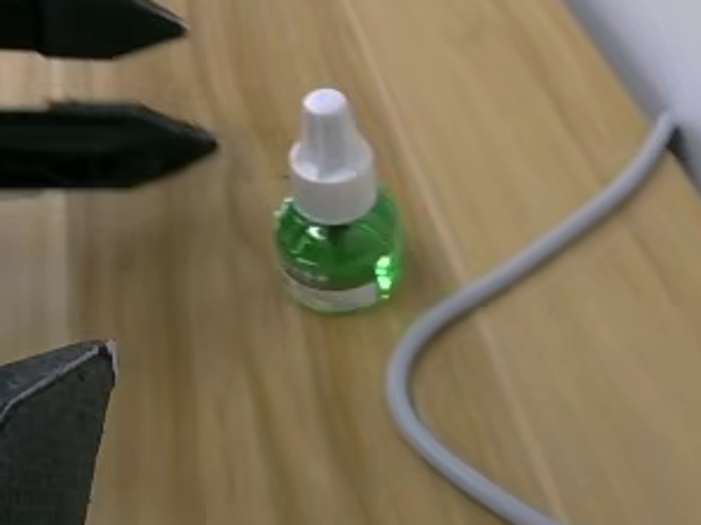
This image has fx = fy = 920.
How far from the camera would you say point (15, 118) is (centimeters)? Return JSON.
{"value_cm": 27.8}
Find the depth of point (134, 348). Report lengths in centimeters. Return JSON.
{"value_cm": 30.1}
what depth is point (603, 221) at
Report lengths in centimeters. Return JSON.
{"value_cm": 33.8}
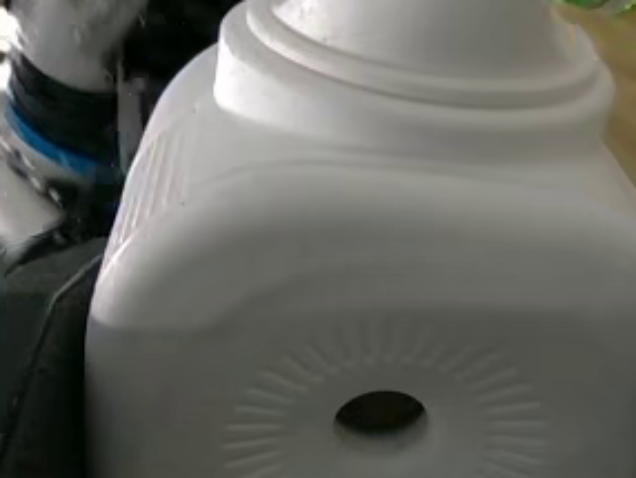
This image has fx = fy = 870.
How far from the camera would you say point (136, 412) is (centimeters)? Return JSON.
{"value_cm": 7.8}
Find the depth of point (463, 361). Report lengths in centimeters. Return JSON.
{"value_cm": 7.8}
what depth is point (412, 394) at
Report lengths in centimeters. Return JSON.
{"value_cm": 8.0}
